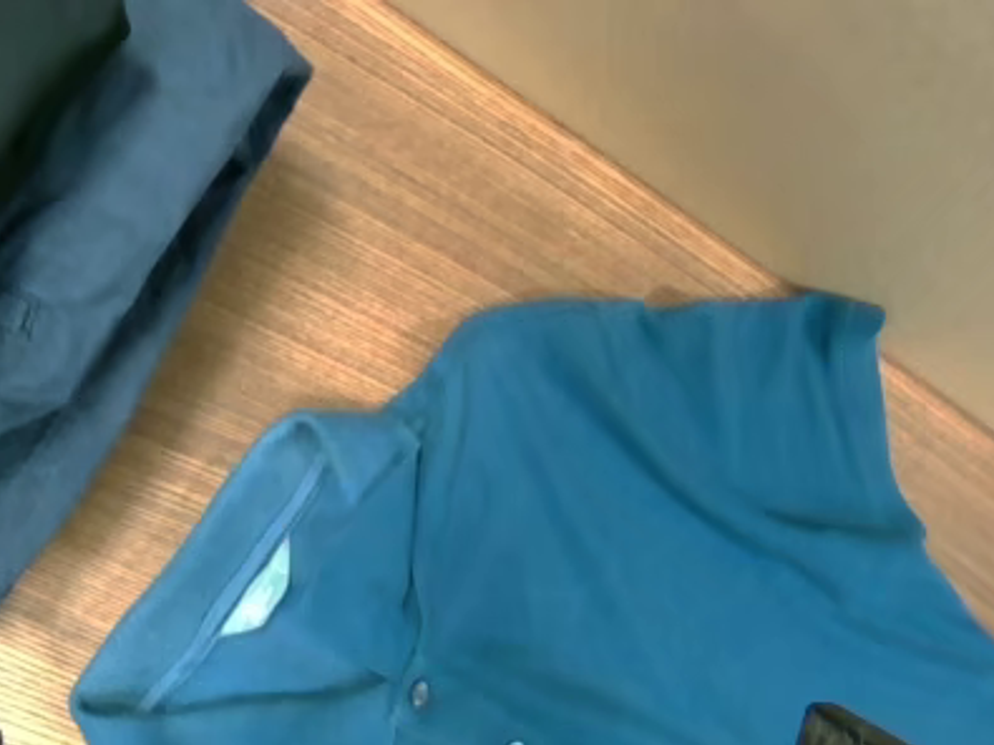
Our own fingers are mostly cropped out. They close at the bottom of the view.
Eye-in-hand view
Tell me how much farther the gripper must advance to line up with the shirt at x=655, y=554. 295 mm
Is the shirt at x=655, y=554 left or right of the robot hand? Right
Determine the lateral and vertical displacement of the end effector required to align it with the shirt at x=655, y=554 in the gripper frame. 134 mm right; 166 mm down
